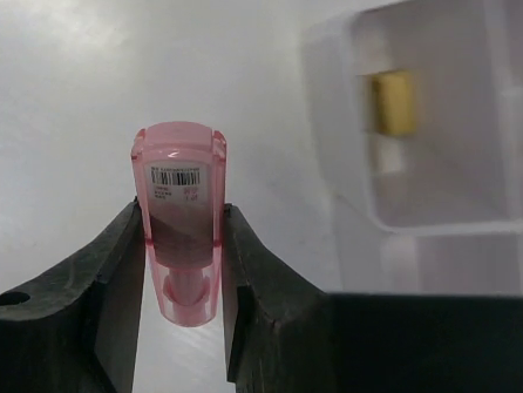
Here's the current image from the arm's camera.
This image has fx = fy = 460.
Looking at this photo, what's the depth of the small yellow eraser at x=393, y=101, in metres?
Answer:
0.233m
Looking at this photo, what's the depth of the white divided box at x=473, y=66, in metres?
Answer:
0.176m
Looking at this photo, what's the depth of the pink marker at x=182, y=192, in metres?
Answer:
0.133m
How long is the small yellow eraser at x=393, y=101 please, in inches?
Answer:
1.3in
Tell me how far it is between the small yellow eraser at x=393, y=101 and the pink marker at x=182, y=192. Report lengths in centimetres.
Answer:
14.9cm
